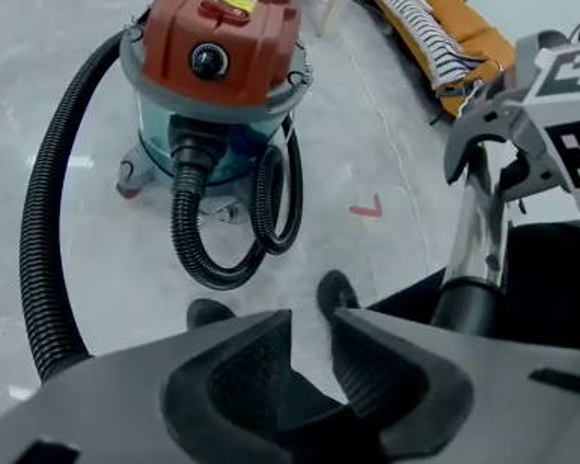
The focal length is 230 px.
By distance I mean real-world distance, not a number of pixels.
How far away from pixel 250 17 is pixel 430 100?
1.718 m

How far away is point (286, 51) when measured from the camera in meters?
0.260

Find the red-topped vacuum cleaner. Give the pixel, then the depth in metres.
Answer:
(220,44), 0.203 metres

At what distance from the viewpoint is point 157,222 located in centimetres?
50.3

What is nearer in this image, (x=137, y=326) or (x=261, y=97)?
(x=261, y=97)

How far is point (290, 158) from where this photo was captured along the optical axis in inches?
26.38

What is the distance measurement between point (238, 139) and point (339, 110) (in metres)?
0.662

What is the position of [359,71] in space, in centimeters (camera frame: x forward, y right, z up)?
(104.9, 38.1, 89.2)

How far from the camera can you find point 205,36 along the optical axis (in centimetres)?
19.4

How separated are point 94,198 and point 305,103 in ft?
2.543

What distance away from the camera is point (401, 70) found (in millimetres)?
1304

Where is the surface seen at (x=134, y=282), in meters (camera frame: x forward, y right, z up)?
(0.458, -0.342, -0.118)

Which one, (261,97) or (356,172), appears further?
(356,172)

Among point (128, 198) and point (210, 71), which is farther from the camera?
point (128, 198)

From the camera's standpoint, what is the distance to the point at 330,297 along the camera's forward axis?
61.4 centimetres

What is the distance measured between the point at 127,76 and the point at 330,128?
2.395 ft

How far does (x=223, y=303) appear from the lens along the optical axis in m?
0.527

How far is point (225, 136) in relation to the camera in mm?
308
